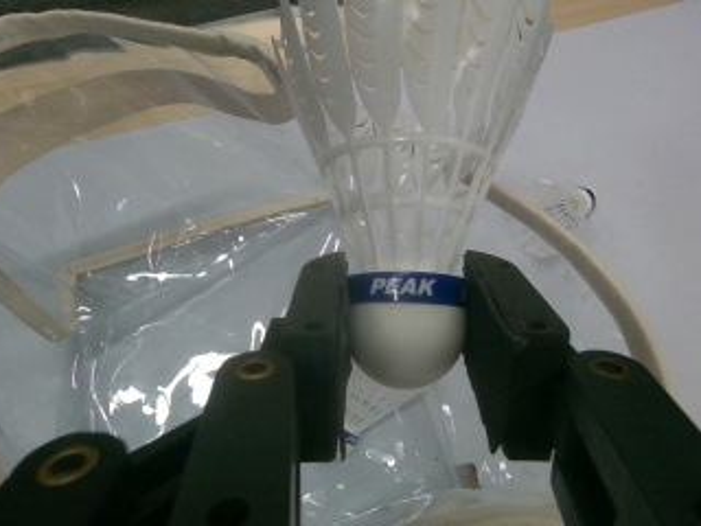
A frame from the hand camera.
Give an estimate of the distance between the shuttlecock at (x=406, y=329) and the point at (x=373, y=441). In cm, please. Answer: 26.1 cm.
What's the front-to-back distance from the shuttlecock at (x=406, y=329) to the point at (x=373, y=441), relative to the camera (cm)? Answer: 23.7 cm.
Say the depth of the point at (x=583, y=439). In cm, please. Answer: 6.4 cm.
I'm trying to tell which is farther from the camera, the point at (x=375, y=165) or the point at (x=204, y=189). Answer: The point at (x=204, y=189).
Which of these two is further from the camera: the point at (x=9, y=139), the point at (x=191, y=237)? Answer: The point at (x=191, y=237).
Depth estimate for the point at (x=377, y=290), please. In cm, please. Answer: 8.6 cm.
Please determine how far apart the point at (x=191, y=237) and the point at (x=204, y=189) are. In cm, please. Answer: 4.1 cm.
